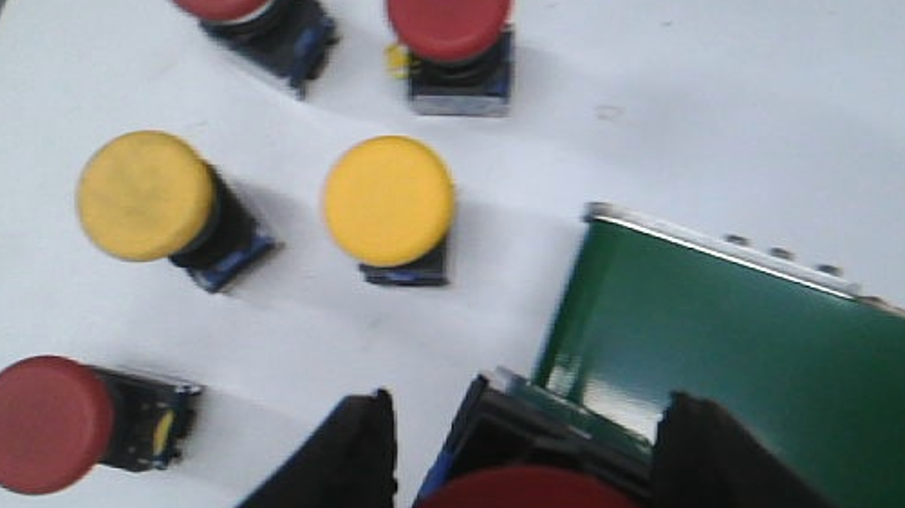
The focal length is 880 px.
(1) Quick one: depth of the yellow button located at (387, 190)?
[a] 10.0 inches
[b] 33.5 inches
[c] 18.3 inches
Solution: [a]
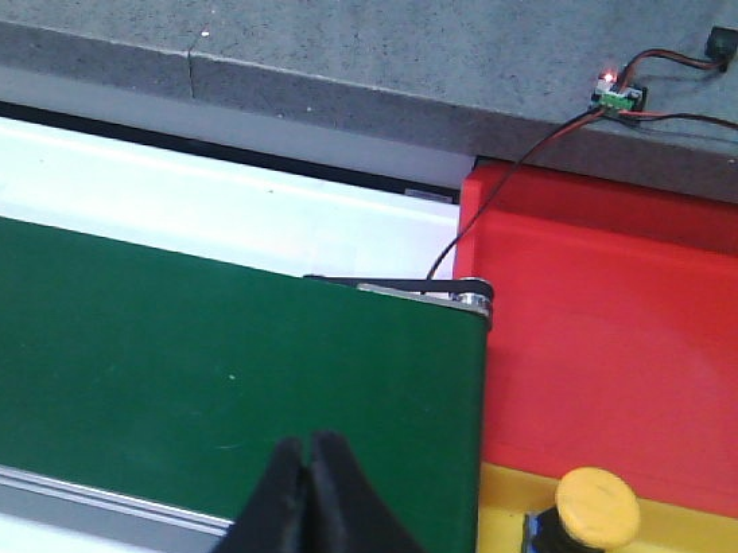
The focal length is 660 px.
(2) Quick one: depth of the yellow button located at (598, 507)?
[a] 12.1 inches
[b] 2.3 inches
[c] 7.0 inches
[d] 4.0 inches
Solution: [a]
